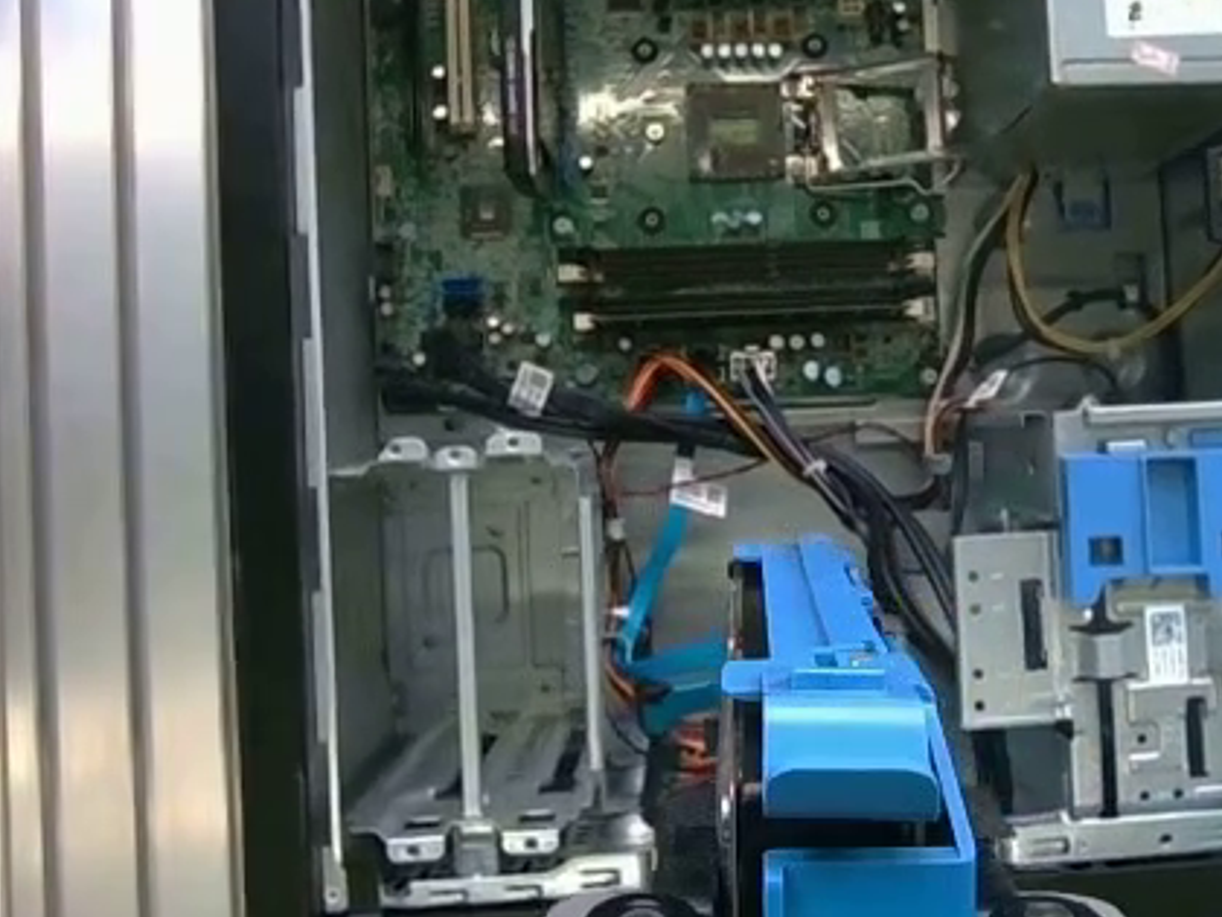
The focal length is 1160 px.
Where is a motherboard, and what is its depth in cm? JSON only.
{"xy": [661, 91], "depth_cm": 50.7}
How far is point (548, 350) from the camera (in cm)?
49.7
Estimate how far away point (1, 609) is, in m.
0.500
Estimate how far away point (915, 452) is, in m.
0.513
